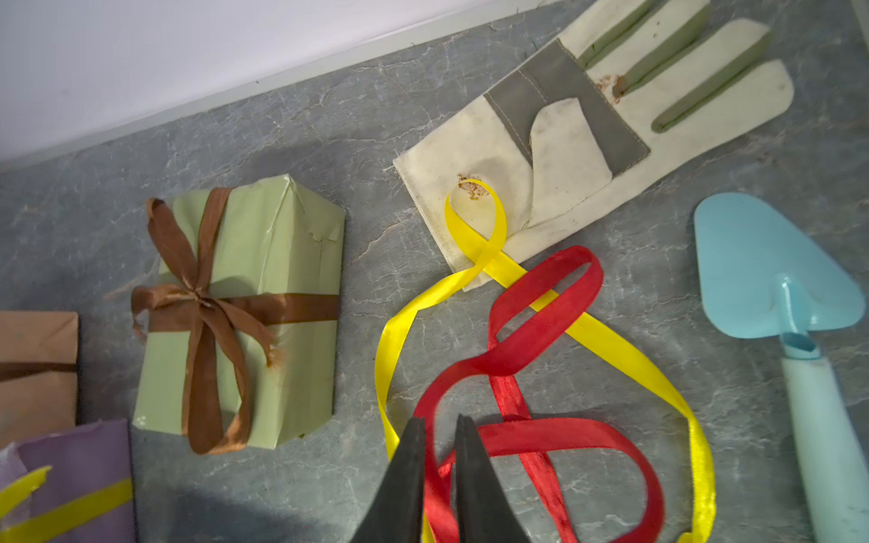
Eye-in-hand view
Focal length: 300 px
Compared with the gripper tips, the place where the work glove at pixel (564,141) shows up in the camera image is higher.
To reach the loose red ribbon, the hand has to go right.
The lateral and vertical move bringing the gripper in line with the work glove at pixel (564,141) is 94 millimetres to the right and 62 millimetres up.
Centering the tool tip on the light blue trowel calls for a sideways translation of 195 millimetres to the right.
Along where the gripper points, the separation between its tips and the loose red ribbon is 108 millimetres.
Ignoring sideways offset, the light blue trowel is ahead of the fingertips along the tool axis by 94 millimetres.
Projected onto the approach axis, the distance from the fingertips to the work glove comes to 183 millimetres.
